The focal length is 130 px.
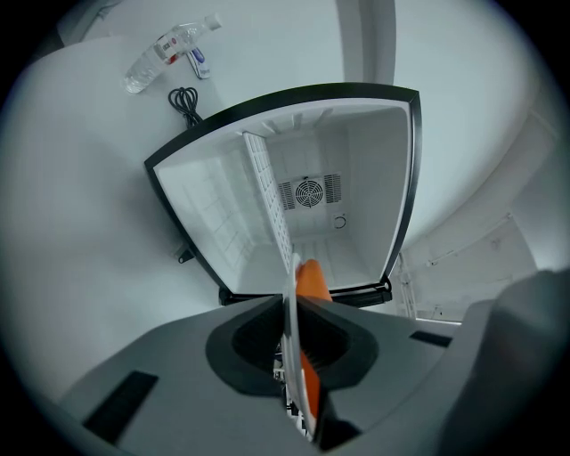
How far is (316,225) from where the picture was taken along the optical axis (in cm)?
45.0

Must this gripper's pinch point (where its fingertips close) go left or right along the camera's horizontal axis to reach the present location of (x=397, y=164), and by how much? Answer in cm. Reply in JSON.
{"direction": "right", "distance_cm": 16.3}

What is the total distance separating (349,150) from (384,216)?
8.01 inches

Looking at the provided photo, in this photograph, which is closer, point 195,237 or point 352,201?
point 195,237

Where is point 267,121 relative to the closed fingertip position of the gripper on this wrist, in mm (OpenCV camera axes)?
(-31, -191, 34)

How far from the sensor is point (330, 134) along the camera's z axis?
292 mm

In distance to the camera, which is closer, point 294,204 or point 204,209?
point 204,209

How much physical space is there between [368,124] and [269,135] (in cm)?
20.2

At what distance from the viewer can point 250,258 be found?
46.1cm

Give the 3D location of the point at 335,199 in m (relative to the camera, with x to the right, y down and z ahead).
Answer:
(0.153, -0.090, 0.395)

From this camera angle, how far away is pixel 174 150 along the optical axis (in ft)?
0.50

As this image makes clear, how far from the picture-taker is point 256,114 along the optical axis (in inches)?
5.08

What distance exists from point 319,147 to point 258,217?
0.28 metres

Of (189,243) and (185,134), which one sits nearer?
(185,134)

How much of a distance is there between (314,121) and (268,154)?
174 millimetres

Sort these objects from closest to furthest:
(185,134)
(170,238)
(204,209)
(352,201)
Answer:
1. (185,134)
2. (170,238)
3. (204,209)
4. (352,201)

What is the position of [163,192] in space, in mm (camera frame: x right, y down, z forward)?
(-229, -68, 196)

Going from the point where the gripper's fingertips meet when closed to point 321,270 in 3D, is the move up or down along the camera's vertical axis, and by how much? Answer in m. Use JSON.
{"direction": "down", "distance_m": 0.062}

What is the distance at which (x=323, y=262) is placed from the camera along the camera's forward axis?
0.38 m

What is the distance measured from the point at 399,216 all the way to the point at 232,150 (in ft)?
1.35

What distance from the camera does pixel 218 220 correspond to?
336 millimetres

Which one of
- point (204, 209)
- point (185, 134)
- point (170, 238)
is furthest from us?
point (204, 209)

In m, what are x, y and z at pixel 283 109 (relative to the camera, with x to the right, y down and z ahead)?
(-0.002, -0.139, 0.125)

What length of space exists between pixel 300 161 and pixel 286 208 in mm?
150

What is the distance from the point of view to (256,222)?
0.46m

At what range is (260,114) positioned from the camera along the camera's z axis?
0.425 feet

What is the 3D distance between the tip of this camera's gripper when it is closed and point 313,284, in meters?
0.03
